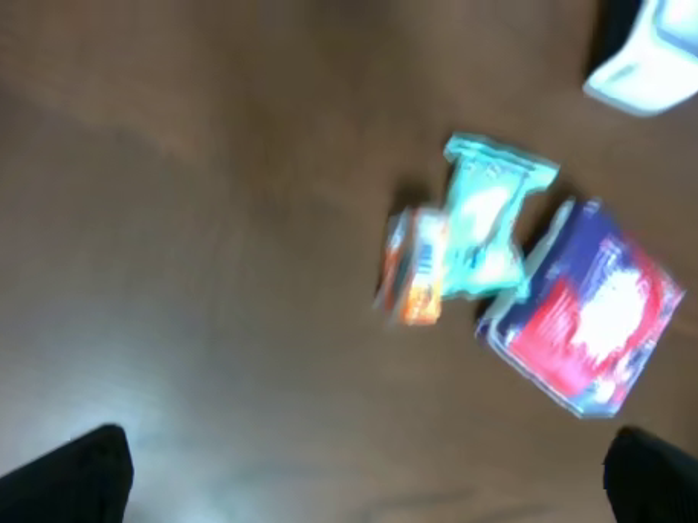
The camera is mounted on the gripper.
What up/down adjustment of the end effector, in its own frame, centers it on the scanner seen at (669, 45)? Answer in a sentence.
The up/down offset of the scanner seen at (669, 45) from the tool axis, in the end effector's frame, is 2.6 inches up.
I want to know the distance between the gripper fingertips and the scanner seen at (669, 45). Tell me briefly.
17.1 inches, roughly.
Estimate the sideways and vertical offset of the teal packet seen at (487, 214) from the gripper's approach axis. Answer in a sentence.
To center the teal packet seen at (487, 214) on the tool axis, the gripper moves 3.5 inches to the right and 1.9 inches down.
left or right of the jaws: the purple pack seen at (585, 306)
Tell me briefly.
Easy: right.
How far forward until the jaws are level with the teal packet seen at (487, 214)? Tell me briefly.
11.1 inches more.
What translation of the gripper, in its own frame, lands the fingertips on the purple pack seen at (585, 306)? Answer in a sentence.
Measured from the fingertips in the gripper's own frame, the purple pack seen at (585, 306) lies 6.4 inches to the right, 4.3 inches down and 9.9 inches forward.
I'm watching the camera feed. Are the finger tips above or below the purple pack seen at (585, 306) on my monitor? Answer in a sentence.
The finger tips appear below the purple pack seen at (585, 306) in the shot.
